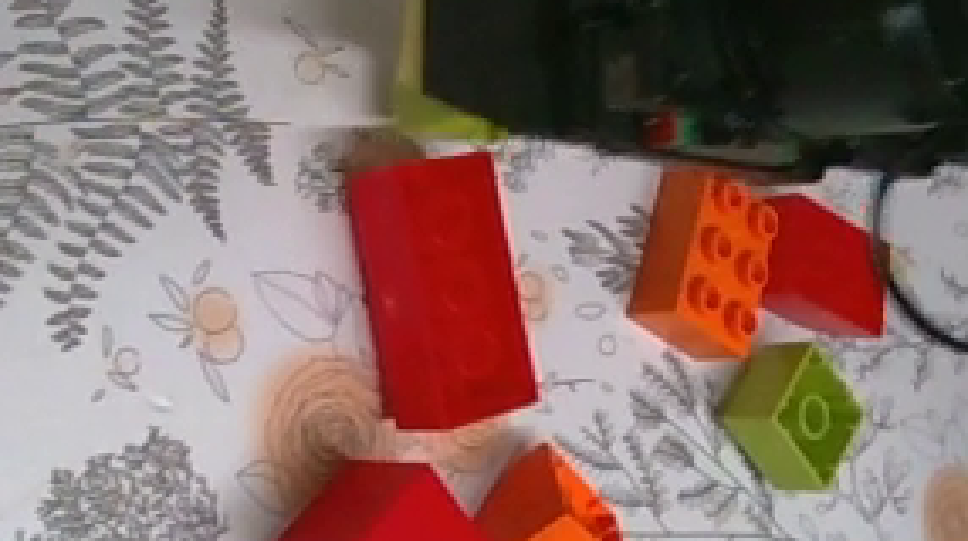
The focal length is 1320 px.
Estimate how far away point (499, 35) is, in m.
0.26
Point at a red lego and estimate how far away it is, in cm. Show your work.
Position in the image: (455, 360)
Edges: (415, 162), (467, 424)
Span in the image = √((467 - 415)² + (424 - 162)²) = 267 px
Actual span ≈ 6.3 cm
Distance = focal length · actual span / span in the image = 1320 · 6.3 / 267 = 31.1 cm
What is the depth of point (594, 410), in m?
0.37
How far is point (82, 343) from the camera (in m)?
0.28
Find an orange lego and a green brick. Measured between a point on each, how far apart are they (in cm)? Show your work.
Orange lego: at (709, 241), depth ≈ 37.2 cm
Green brick: at (793, 414), depth ≈ 38.6 cm
Difference in the image plane ≈ 5.9 cm
Depth difference = 38.6 - 37.2 = 1.4 cm
Distance = √(difference in the image plane² + depth difference²) = √(5.9² + 1.4²) = 6.1 cm
